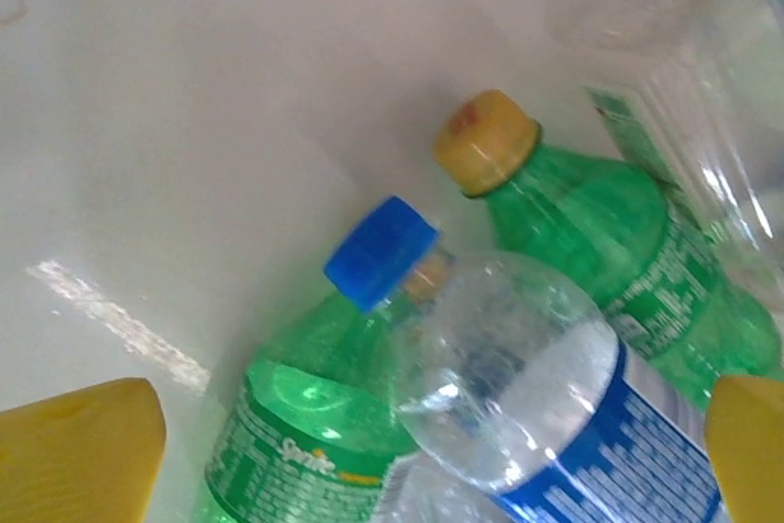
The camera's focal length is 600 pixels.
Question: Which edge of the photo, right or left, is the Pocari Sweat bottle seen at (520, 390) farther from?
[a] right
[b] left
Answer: b

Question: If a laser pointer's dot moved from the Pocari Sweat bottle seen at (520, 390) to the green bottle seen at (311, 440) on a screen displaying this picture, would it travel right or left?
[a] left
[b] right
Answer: a

